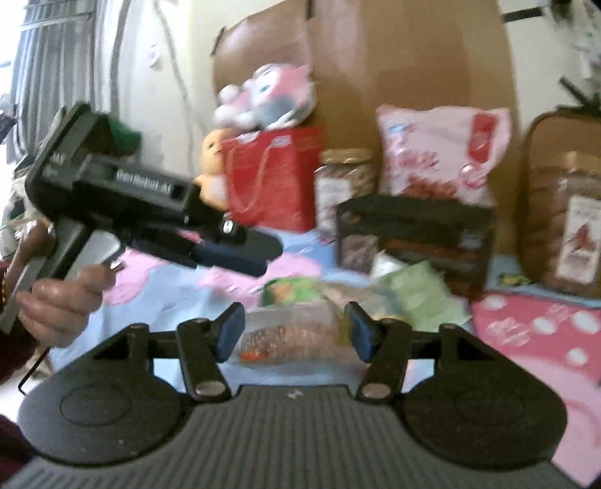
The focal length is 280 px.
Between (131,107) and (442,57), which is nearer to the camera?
(442,57)

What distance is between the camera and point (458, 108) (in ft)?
1.188

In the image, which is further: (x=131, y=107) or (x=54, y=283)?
(x=131, y=107)

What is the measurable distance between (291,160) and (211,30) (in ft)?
1.919

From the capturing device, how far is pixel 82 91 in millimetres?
1215

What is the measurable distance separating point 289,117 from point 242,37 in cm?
35.3

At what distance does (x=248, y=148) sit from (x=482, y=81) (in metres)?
0.449

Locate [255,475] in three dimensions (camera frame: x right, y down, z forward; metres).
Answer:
(-0.006, 0.038, 0.033)

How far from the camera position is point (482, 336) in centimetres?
19.8

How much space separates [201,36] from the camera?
2.212ft

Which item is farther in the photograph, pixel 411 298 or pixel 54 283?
pixel 411 298

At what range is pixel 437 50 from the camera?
34.6 cm

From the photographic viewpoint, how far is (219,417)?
1.83 inches

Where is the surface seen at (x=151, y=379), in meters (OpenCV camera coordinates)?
(-0.034, 0.032, 0.054)

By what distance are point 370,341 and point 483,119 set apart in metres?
0.431

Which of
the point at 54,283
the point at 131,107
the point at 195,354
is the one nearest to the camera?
the point at 195,354

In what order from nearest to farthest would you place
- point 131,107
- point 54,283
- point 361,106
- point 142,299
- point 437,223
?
point 54,283 < point 437,223 < point 142,299 < point 361,106 < point 131,107

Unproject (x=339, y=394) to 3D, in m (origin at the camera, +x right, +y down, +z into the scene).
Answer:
(0.010, 0.034, 0.055)

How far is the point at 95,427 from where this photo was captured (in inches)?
1.39

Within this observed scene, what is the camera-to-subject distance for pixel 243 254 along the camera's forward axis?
0.171 m

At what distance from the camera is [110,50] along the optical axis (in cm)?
74.7

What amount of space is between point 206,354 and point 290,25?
2.207ft
